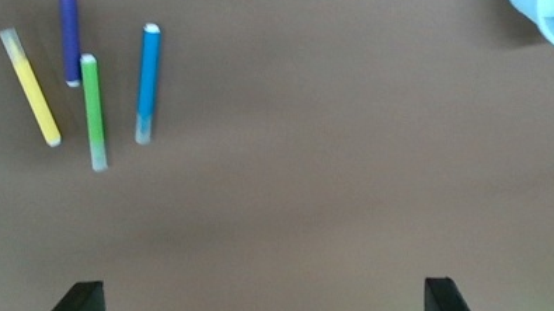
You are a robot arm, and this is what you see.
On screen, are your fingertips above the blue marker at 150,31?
no

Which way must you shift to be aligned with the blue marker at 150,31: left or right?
left

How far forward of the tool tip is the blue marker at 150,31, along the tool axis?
15.5 in

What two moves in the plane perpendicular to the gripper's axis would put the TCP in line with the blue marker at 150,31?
5.4 in to the left / 3.0 in up

